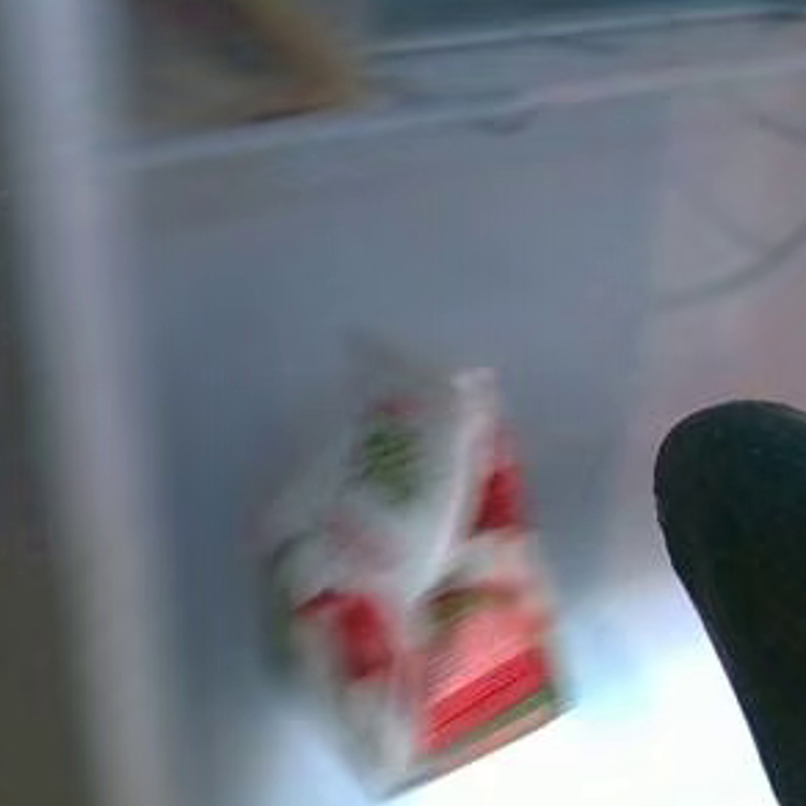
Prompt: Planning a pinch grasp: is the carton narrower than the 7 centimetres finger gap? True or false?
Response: False.

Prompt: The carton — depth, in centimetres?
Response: Looks like 32.0 centimetres.

